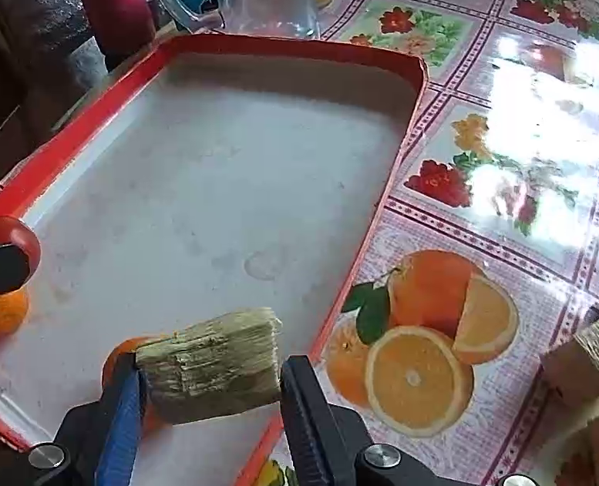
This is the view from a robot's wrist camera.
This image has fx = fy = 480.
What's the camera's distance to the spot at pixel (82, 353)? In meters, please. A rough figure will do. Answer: 0.20m
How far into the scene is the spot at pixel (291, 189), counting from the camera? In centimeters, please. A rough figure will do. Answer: 26cm
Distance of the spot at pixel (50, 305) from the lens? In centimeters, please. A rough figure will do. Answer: 22cm
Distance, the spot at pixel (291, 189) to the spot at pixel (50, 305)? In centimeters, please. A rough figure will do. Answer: 14cm
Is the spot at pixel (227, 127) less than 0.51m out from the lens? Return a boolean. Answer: true
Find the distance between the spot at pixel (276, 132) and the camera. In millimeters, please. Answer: 295mm
